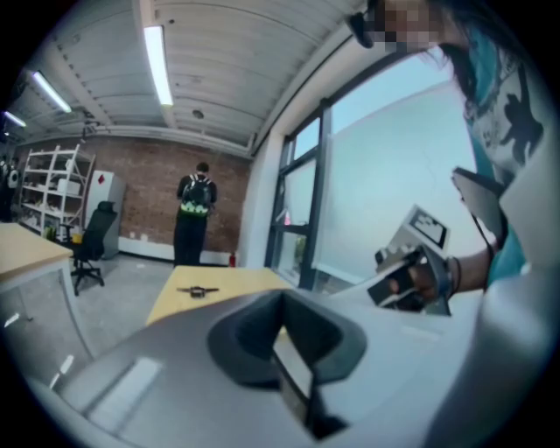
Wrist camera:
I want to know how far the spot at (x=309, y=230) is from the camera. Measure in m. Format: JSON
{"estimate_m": 1.19}
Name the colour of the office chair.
The office chair is black.
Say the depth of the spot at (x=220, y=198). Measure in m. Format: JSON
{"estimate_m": 2.72}
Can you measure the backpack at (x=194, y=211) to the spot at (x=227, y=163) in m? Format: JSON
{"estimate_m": 1.88}
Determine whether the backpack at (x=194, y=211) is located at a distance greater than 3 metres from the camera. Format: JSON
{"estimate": false}
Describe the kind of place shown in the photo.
It is an indoor workspace with tables, shelving and large windows.
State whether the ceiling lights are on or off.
The ceiling lights are on.
